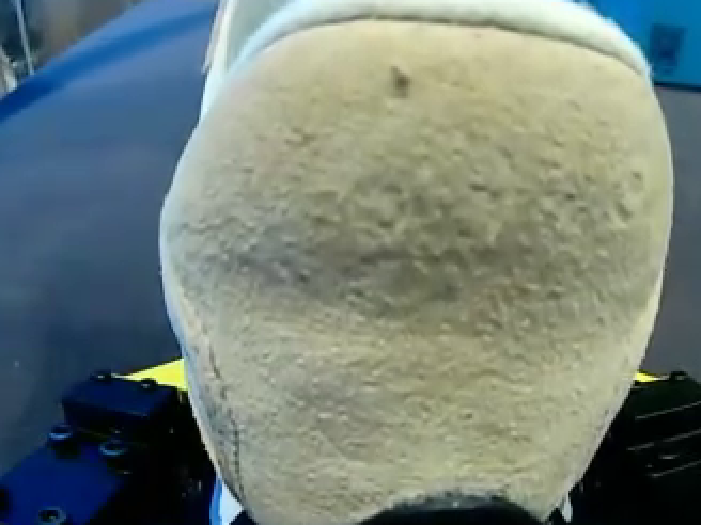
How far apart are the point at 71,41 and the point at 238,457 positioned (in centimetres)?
229.4

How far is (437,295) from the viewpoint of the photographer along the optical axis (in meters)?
0.050

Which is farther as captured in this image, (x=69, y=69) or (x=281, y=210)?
(x=69, y=69)

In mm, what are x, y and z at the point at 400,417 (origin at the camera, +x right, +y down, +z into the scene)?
(6, 20, 55)

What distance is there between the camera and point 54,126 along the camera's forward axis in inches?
11.47

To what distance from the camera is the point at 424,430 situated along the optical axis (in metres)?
0.054

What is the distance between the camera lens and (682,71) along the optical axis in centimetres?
32.0

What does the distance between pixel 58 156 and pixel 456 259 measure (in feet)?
0.999

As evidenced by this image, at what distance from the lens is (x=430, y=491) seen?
0.055m

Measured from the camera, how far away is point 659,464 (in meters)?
0.056

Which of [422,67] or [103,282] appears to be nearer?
[422,67]

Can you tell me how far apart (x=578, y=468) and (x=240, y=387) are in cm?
5.3

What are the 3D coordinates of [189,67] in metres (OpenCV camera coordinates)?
(-0.153, -0.173, 0.367)

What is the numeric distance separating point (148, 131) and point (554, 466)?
0.978 feet

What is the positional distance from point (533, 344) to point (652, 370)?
122mm

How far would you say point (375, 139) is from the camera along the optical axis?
47mm

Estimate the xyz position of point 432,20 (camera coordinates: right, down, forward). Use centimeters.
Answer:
(0.9, -2.8, 4.6)

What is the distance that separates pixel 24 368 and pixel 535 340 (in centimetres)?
17.9

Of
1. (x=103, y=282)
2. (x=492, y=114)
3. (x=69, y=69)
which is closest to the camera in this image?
(x=492, y=114)

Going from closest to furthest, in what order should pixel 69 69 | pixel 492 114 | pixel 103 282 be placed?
pixel 492 114 → pixel 103 282 → pixel 69 69

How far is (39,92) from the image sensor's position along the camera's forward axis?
354mm

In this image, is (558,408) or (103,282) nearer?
(558,408)

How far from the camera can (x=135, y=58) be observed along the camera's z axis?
0.402 m
